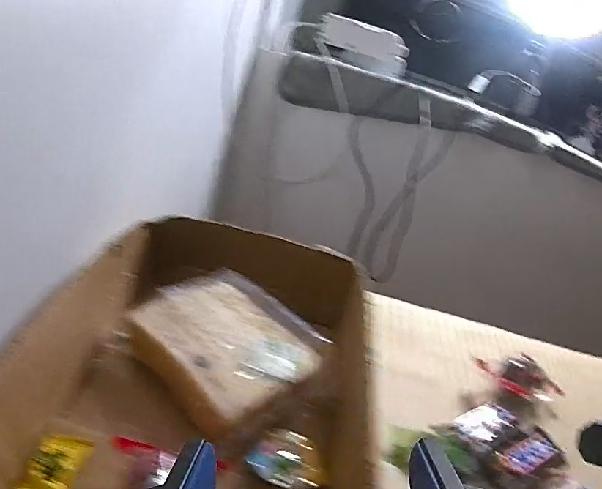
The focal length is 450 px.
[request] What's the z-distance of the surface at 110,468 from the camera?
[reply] It's about 19.7cm away.
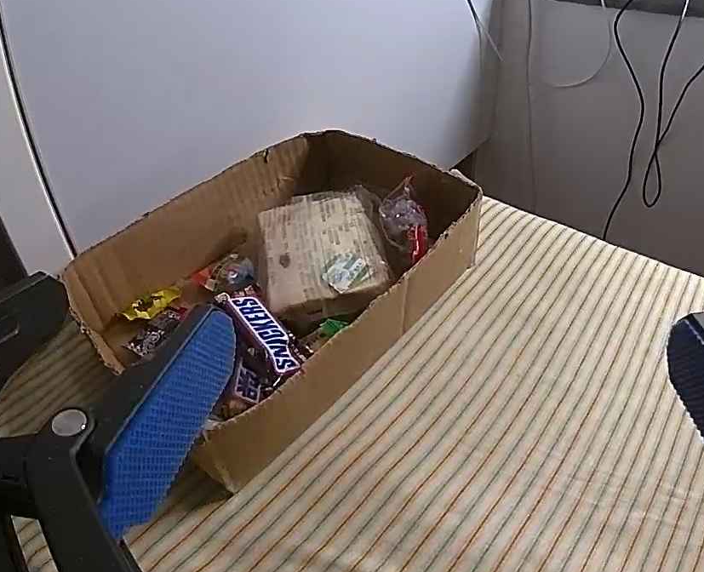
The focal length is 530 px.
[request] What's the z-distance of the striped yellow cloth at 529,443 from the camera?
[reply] It's about 28.0cm away.
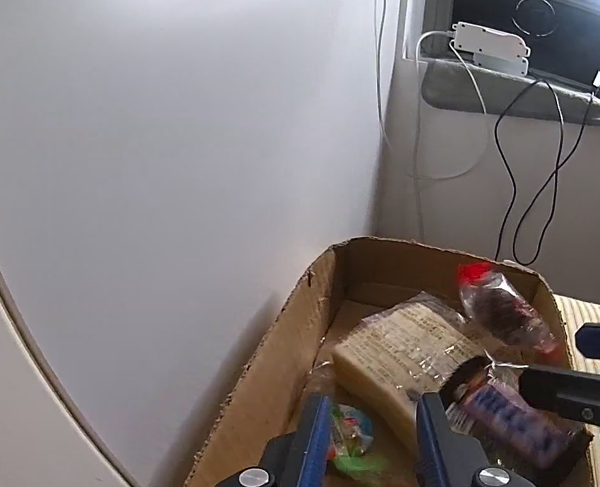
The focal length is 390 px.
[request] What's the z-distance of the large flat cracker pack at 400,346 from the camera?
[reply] It's about 22.7cm away.
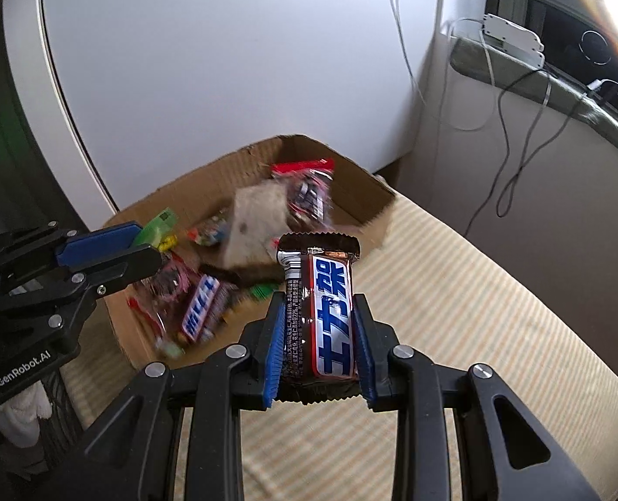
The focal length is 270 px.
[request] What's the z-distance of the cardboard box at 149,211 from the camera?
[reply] It's about 24.5cm away.
